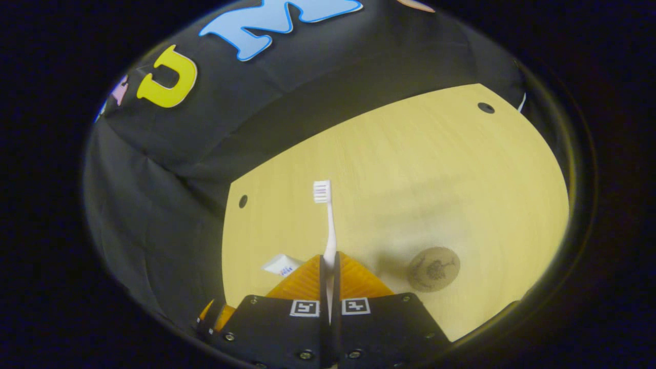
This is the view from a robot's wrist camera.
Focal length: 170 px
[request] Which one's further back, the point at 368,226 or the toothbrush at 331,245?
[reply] the point at 368,226
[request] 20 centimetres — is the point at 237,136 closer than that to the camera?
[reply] no
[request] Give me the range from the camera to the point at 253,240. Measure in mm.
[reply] 438 millimetres
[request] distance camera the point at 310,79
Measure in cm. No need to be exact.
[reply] 29 centimetres
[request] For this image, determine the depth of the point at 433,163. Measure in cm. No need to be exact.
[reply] 27 centimetres
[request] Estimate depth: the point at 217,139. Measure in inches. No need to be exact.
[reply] 18 inches
